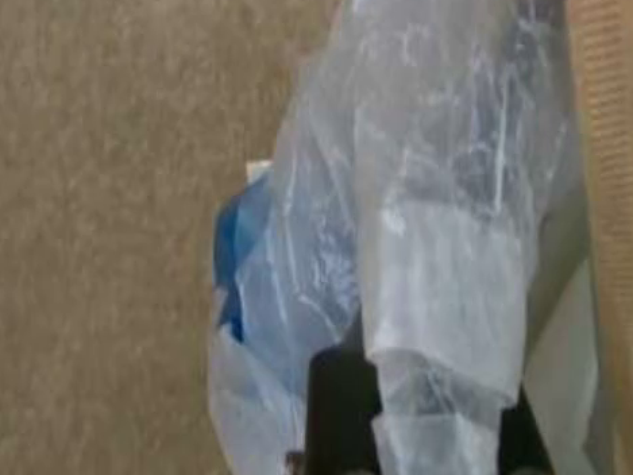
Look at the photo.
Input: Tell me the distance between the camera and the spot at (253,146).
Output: about 0.417 metres
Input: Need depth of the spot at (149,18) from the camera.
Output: about 0.432 metres
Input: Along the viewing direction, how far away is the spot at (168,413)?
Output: about 0.355 metres
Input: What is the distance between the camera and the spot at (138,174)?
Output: about 0.397 metres
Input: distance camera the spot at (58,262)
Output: about 0.372 metres
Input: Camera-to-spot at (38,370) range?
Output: about 0.351 metres
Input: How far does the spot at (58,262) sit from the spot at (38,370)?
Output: about 0.047 metres
